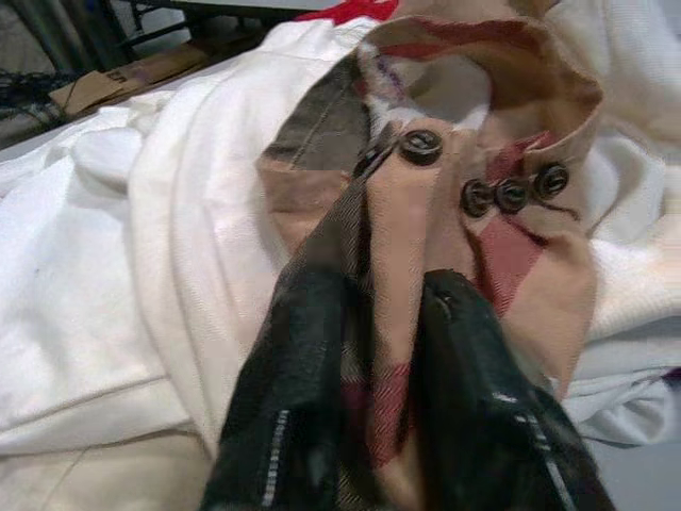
Give a pixel on the tan plaid shirt, and its distance along the optical axis in centimeters. (447, 203), 10.9 centimetres
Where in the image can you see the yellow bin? not in the image
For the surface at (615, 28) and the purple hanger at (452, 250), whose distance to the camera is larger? not in view
Which of the two, the surface at (457, 282) or the surface at (655, 229), is further from the camera? surface at (655, 229)
Depth comparison between the surface at (88, 481) and the surface at (11, 283): which is farther? surface at (11, 283)
